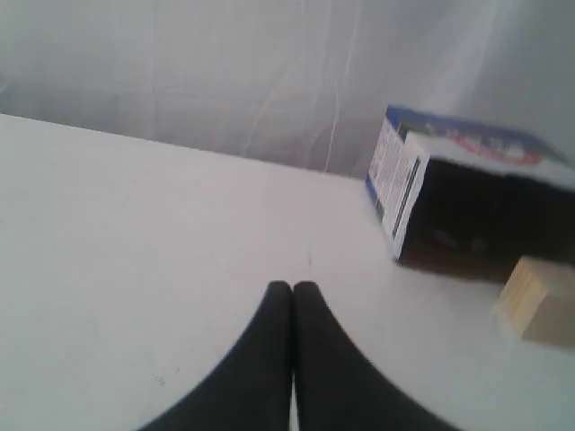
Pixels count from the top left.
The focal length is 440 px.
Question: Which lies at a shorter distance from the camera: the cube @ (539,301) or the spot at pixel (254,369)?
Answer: The spot at pixel (254,369)

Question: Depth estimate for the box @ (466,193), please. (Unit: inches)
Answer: 19.3 in

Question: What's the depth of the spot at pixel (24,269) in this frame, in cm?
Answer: 38.7 cm

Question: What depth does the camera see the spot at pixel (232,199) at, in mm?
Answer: 597 mm

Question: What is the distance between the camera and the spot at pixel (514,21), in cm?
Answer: 65.9 cm

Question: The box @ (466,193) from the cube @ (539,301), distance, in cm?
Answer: 12.8 cm

